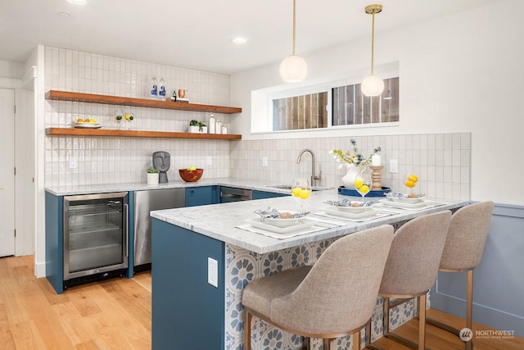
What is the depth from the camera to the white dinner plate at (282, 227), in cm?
167.2
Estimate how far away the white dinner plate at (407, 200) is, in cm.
245.0
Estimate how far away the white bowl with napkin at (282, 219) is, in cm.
165.6
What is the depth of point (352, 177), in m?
3.187
